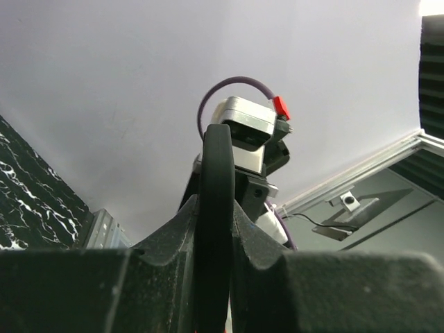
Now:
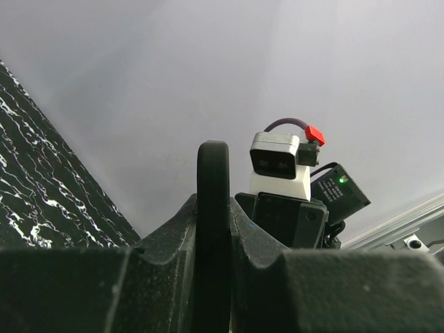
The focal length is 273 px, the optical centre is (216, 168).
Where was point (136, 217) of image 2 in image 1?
[77, 180]
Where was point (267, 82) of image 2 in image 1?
[226, 34]
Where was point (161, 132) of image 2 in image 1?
[104, 84]
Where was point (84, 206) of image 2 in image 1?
[12, 170]
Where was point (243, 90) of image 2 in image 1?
[199, 41]
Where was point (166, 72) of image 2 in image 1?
[108, 11]
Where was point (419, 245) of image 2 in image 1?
[352, 201]
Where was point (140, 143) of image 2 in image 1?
[79, 97]
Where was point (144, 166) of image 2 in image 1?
[85, 123]
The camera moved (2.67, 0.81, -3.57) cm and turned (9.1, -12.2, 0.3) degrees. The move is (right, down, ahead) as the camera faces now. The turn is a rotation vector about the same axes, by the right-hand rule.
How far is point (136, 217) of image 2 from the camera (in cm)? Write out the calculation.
Match in image 1: (77, 180)
Lens distortion: small
With the camera's turn undone = (77, 180) rotated by (-9.1, 12.2, -0.3) degrees = (142, 222)
Disparity in x = 142 - 136 = 6 px, too small to triangulate
Depth by eye ≈ 76.9 cm
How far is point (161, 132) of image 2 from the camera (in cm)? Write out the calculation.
Match in image 1: (104, 84)
Lens distortion: small
With the camera's turn undone = (104, 84) rotated by (-9.1, 12.2, -0.3) degrees = (170, 134)
Disparity in x = 170 - 161 = 9 px, too small to triangulate
Depth by eye ≈ 69.5 cm
